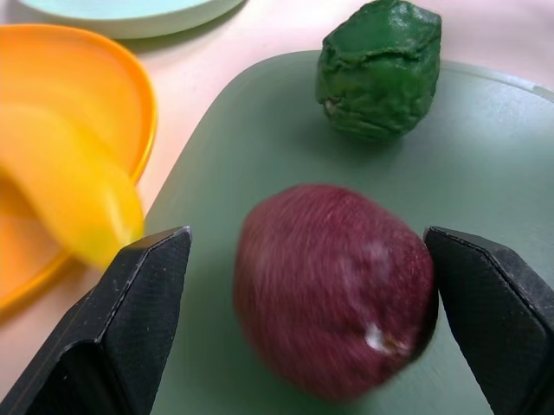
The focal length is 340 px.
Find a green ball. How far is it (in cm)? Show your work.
Position in the image: (379, 60)
Edge pixels: (317, 67), (438, 73)
Span in pixels = √((438 - 317)² + (73 - 67)²) = 121 px
Actual span ≈ 5.1 cm
Distance from the camera = focal length × actual span / span in pixels = 340 × 5.1 / 121 = 14.3 cm
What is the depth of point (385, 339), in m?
0.077
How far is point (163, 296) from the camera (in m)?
0.081
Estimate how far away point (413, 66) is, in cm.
13.4
